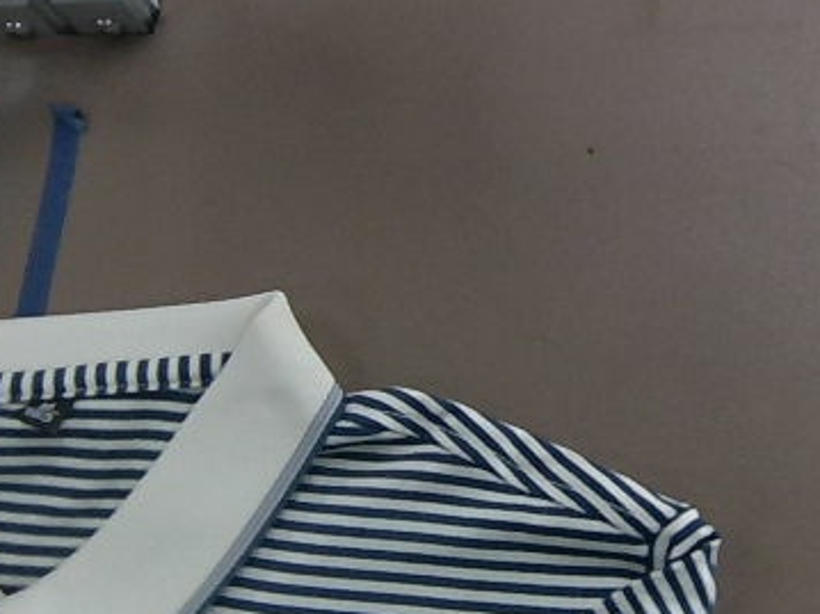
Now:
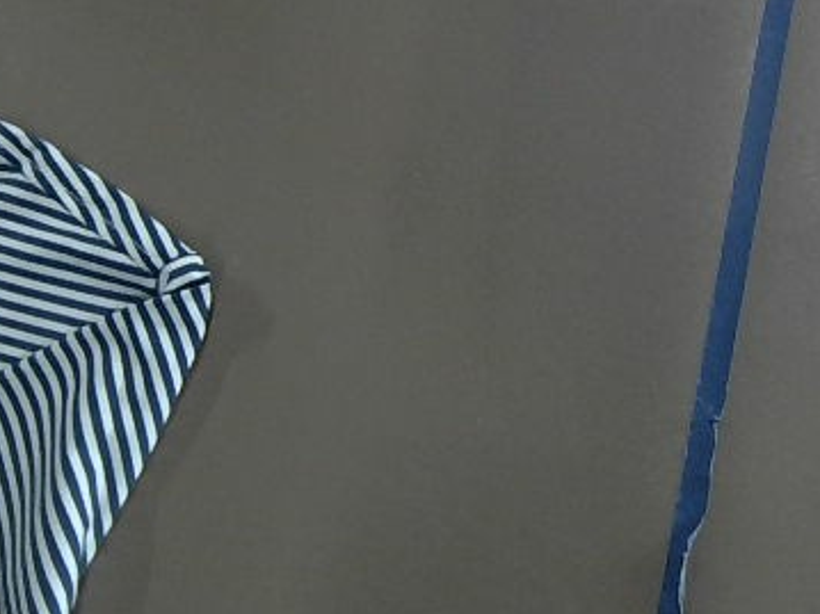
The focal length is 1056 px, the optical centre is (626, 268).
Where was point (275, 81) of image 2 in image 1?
[700, 290]
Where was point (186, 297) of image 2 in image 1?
[697, 561]
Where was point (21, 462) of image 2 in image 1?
out of view
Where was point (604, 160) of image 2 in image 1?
out of view
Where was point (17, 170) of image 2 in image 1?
[429, 441]
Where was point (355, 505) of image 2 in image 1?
out of view
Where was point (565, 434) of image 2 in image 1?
out of view
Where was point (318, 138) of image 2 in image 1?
[770, 346]
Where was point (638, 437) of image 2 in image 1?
out of view
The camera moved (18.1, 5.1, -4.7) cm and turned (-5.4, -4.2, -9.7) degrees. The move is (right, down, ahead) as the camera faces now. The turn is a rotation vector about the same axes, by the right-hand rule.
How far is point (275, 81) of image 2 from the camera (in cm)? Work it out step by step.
Same point in image 1: (700, 290)
Lens distortion: small
With the camera's turn undone = (700, 290) rotated by (5.4, 4.2, 9.7) degrees = (782, 209)
Parallax in x = 782 − 275 = 507 px
Pixels from centre = 782 − 626 = 156 px
Depth = (focal length × move right − pixels from centre × move ahead) ÷ parallax = (1056 × 18.1 − 156 × (-4.7)) ÷ 507 = (19113.6 − (-733.2)) ÷ 507 = 19846.8 ÷ 507 = 39.1 cm
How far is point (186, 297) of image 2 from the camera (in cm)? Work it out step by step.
Same point in image 1: (697, 561)
Lens distortion: small
With the camera's turn undone = (697, 561) rotated by (5.4, 4.2, 9.7) degrees = (731, 472)
Parallax in x = 731 − 186 = 545 px
Pixels from centre = 731 − 626 = 105 px
Depth = (focal length × move right − pixels from centre × move ahead) ÷ parallax = (1056 × 18.1 − 105 × (-4.7)) ÷ 545 = (19113.6 − (-493.5)) ÷ 545 = 19607.1 ÷ 545 = 36.0 cm
